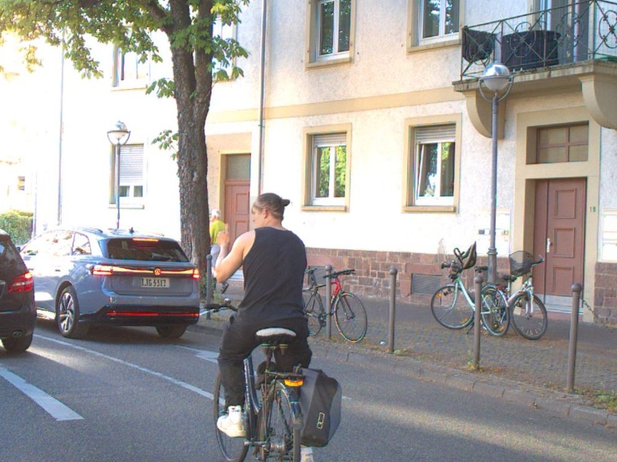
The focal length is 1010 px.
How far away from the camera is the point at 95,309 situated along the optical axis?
537 inches

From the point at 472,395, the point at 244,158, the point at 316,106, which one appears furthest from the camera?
the point at 244,158

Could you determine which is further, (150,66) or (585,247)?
(150,66)

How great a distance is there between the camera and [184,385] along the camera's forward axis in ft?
33.3

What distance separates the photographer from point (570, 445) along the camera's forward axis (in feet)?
25.9

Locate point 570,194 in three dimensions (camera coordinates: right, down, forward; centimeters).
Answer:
(450, -60, 1778)

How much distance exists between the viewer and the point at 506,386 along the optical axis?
34.7ft

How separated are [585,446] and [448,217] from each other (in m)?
12.0

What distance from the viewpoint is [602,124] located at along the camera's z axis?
1687cm

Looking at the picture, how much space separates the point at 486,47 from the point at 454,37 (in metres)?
1.94

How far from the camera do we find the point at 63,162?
27945mm

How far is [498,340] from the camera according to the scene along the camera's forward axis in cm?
1421

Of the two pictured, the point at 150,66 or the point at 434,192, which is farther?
the point at 150,66

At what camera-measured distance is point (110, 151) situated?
27047 millimetres

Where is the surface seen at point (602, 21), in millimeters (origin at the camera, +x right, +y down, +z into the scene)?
(4781, -3264, 16884)

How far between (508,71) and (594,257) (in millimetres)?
3312

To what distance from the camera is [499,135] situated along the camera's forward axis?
18.5 meters

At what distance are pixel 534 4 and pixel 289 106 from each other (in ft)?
21.9

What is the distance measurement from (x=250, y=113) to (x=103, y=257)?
10697 mm

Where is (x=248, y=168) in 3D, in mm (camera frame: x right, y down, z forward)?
(-1562, -1529, 26189)

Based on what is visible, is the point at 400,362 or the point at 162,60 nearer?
the point at 400,362

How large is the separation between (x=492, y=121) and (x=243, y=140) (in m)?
7.77

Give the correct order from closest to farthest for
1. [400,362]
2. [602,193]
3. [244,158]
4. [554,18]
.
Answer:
[400,362] → [602,193] → [554,18] → [244,158]
